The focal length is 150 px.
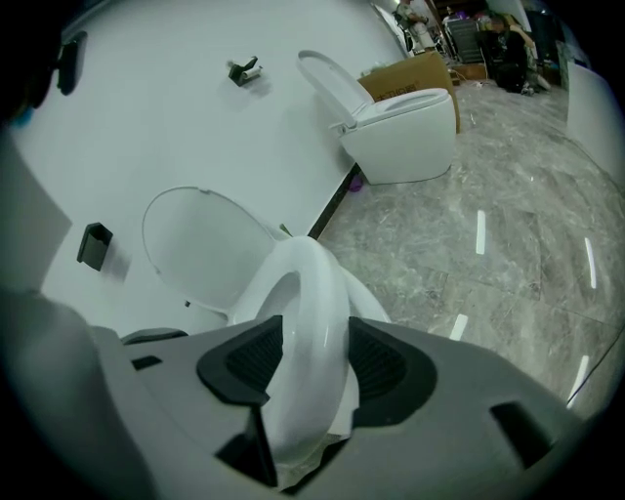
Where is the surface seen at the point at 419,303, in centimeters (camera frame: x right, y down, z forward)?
(41.1, 23.0, 48.1)

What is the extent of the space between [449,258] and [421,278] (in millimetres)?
152

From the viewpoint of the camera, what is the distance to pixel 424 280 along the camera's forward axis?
1.684 feet

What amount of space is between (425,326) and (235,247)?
0.721 m

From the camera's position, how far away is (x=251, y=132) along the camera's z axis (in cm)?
64.6

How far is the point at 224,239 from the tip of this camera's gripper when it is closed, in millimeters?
428

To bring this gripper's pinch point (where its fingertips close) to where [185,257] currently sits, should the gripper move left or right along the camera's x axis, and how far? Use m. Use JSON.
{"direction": "left", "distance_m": 0.393}

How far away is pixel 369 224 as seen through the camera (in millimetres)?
856

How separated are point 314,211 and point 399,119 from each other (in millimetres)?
741

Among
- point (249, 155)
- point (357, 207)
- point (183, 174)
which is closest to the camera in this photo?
point (183, 174)

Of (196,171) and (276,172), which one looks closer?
(196,171)

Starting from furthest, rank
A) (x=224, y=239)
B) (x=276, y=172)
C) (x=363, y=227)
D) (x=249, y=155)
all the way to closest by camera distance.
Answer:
(x=363, y=227) > (x=276, y=172) > (x=249, y=155) > (x=224, y=239)

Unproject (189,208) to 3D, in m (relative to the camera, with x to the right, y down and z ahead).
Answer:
(-0.378, -0.109, 0.366)

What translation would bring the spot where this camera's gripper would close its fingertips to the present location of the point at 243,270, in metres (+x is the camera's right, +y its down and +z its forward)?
(-0.228, 0.033, 0.356)

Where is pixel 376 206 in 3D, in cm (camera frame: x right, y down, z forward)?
(40.4, -24.5, 89.8)

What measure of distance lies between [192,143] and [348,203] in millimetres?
1033

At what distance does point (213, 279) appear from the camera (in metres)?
0.419

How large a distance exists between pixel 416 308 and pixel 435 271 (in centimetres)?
16.8

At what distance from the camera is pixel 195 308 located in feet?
1.619

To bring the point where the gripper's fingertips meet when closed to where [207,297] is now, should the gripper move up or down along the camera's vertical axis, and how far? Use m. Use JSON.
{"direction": "down", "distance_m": 0.122}

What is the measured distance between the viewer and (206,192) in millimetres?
384

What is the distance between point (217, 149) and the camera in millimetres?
571

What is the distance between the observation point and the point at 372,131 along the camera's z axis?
650 mm

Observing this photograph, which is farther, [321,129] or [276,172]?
[321,129]

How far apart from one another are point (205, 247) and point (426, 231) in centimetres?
90.5

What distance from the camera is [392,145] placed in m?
0.674

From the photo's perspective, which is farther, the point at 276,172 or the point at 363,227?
the point at 363,227
